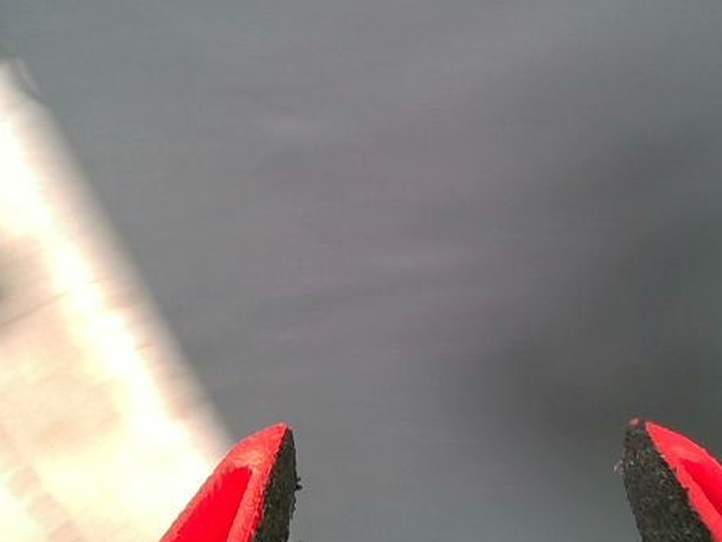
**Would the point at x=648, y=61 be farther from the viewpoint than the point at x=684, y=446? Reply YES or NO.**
YES.

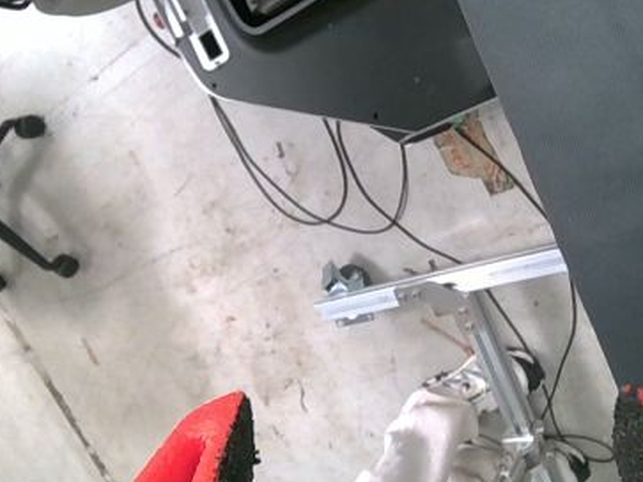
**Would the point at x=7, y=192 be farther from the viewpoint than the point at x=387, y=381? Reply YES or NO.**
YES.

